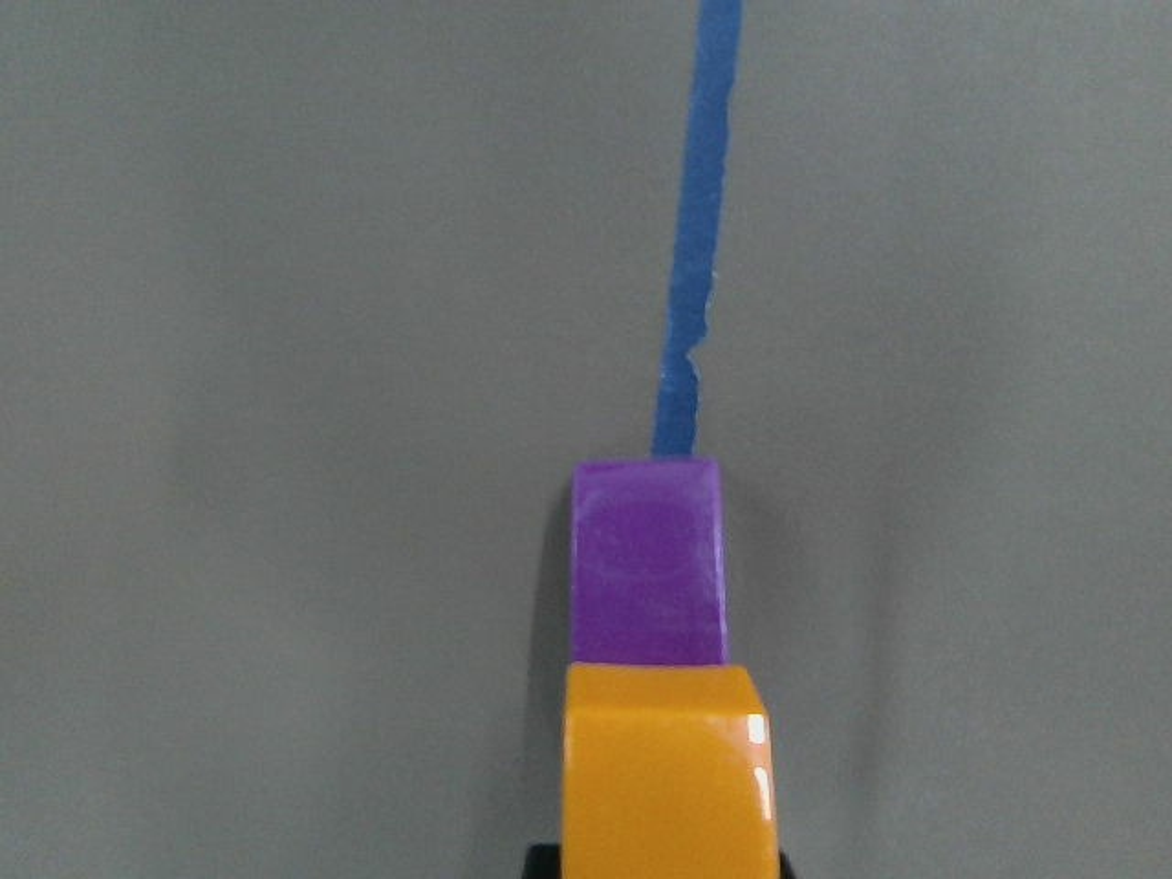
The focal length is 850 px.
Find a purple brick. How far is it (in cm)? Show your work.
Position in the image: (645, 559)
Endpoints: (570, 563), (724, 563)
Size in the image = 724 − 570 = 154 px
Actual size ≈ 3.1 cm
Depth = focal length × actual size ÷ size in the image = 850 × 3.1 ÷ 154 = 17.1 cm
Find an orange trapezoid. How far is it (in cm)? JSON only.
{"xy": [663, 771], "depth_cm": 12.7}
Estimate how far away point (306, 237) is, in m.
0.204
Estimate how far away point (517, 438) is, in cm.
20.1
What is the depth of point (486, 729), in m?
0.204
